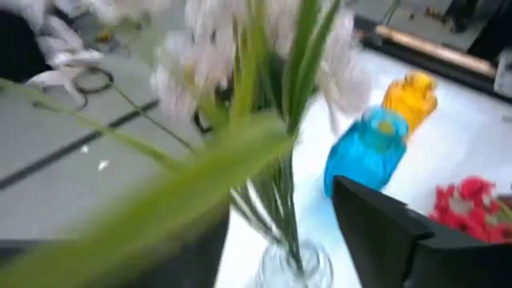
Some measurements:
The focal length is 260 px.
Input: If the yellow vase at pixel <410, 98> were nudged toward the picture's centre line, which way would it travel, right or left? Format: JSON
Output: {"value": "left"}
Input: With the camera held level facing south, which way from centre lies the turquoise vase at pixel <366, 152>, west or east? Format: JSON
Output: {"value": "west"}
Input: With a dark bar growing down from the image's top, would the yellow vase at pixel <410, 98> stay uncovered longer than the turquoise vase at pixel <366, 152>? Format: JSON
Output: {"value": "no"}
